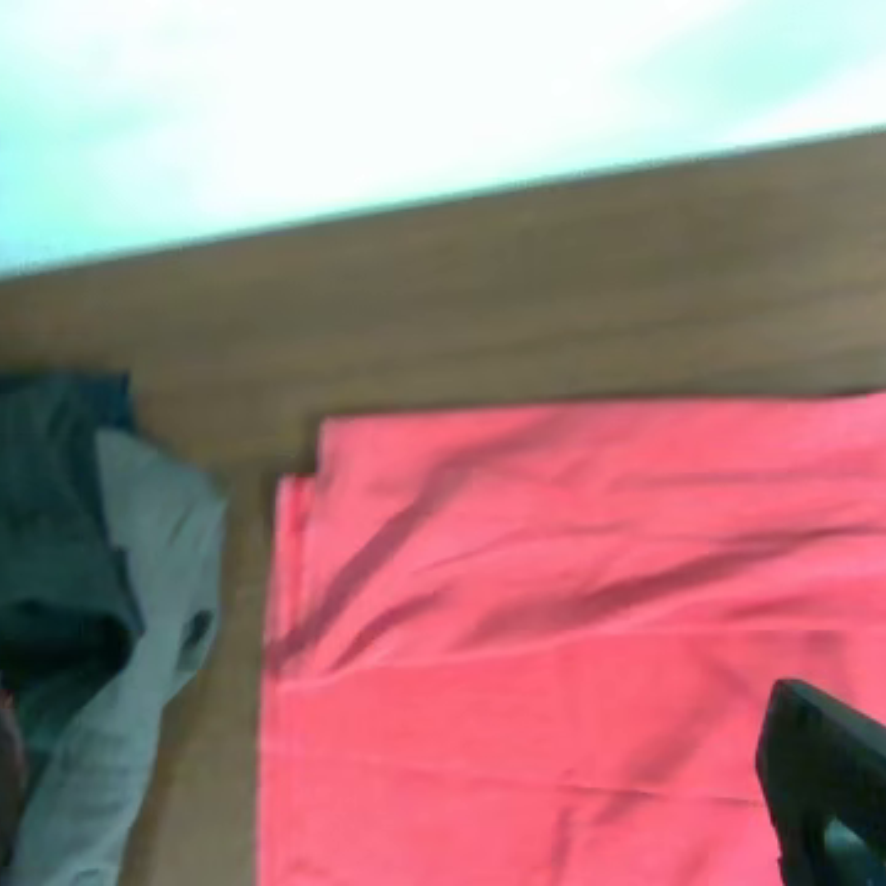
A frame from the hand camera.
To be in line with the fabric at (567,569), the fingertips should slide 9.7 cm to the right.
The fabric at (567,569) is at a depth of 45.5 cm.
